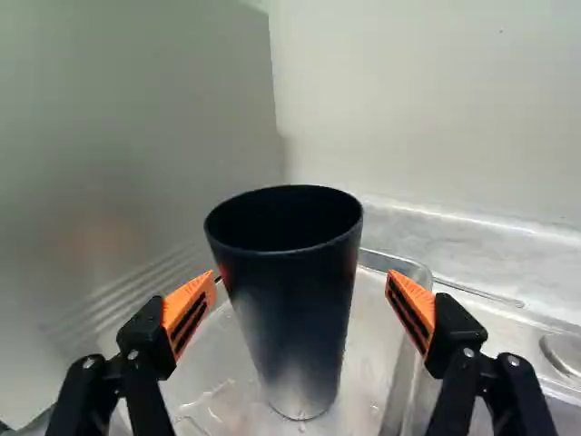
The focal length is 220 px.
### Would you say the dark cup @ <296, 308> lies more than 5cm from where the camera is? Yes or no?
yes

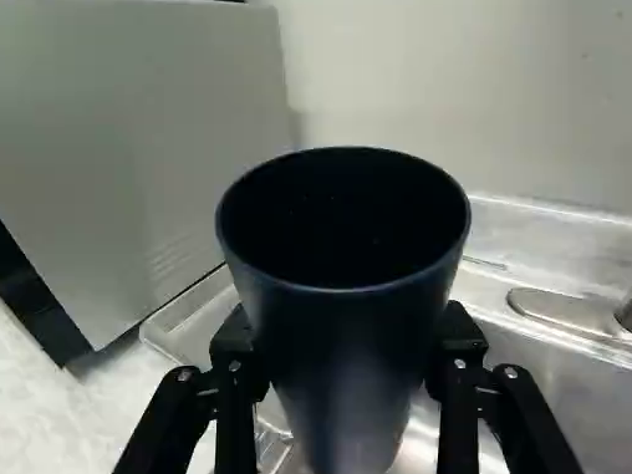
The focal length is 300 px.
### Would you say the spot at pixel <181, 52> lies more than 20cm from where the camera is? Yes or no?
yes

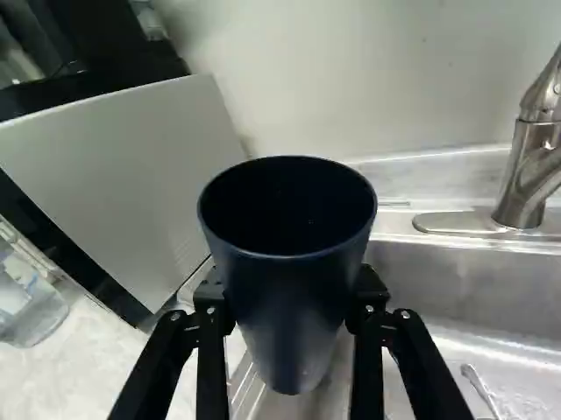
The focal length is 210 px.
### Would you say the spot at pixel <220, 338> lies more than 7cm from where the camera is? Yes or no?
yes

